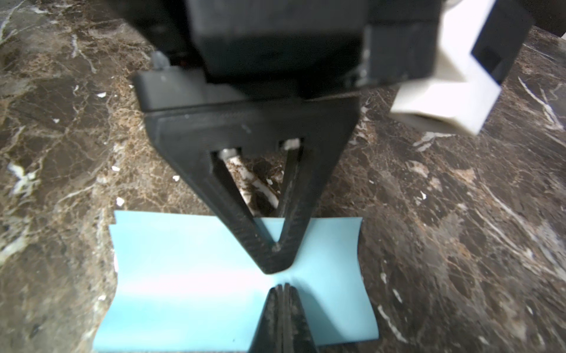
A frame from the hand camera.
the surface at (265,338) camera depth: 0.062 m.
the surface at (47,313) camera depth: 0.092 m.
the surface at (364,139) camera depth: 0.161 m.
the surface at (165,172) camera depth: 0.134 m.
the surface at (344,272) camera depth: 0.108 m.
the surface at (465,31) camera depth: 0.071 m.
